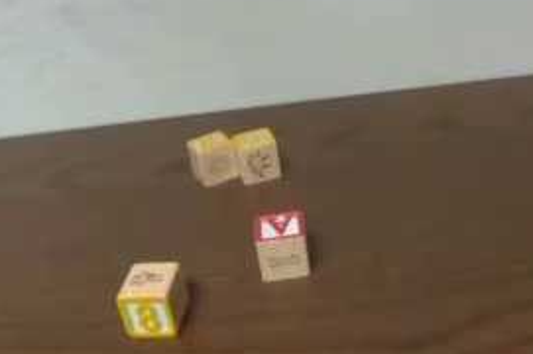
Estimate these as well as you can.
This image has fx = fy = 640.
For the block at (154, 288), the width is 4.0 cm.
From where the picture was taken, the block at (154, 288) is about 35.2 cm away.
